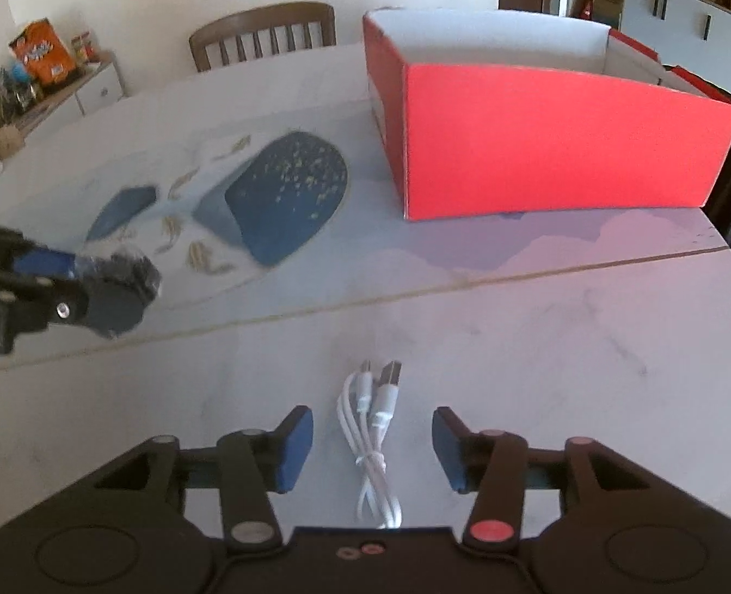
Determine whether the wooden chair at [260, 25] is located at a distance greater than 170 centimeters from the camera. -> Nope.
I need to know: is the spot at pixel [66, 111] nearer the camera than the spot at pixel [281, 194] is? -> Nope.
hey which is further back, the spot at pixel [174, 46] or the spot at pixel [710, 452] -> The spot at pixel [174, 46].
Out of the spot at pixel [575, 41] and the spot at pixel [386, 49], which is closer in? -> The spot at pixel [386, 49].
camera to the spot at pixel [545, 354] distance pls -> 19.3 centimeters.
